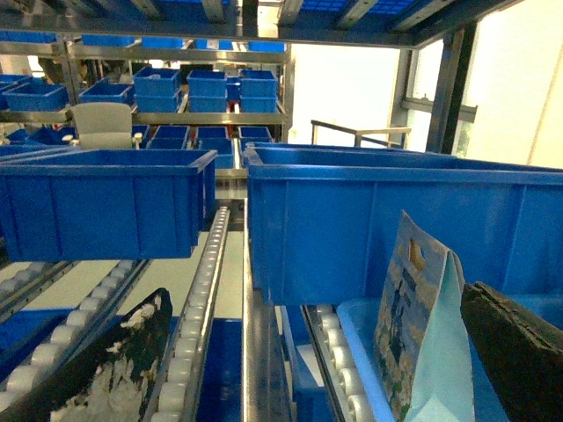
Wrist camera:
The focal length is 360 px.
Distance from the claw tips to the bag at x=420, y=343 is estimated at 18.9 centimeters.
